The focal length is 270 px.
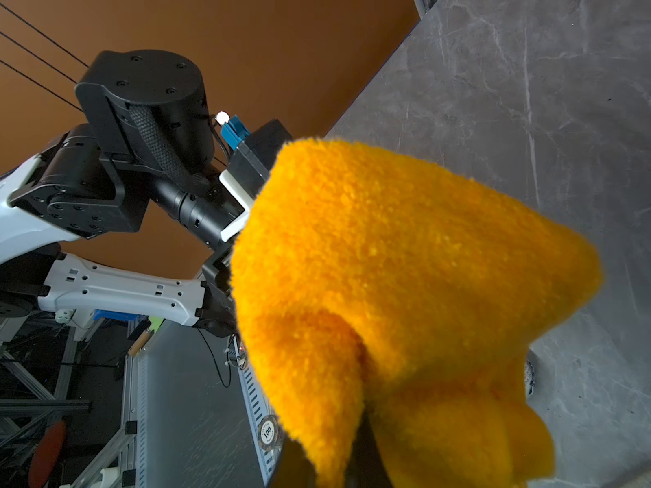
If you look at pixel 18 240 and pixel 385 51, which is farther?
pixel 385 51

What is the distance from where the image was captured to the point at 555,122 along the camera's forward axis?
0.38 m

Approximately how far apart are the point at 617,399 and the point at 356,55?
73.1cm

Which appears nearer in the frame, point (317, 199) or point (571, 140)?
point (317, 199)

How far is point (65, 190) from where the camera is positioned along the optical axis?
0.22 metres

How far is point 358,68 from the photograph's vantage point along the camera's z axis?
2.246 ft

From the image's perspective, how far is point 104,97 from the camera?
18.0 cm

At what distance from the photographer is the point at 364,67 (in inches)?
27.11

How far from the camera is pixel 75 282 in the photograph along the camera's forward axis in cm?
39.1

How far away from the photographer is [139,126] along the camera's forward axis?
187mm

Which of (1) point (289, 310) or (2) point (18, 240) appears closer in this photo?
(1) point (289, 310)

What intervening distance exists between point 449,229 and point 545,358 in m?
0.33

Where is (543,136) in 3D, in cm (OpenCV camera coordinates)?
(31.1, -14.3, 37.9)

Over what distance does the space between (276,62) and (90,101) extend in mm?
517

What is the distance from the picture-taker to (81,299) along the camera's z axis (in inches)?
15.47

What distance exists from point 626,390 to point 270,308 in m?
0.37

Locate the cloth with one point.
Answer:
(393, 275)

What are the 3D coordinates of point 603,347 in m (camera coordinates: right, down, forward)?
(0.281, 0.098, 0.272)
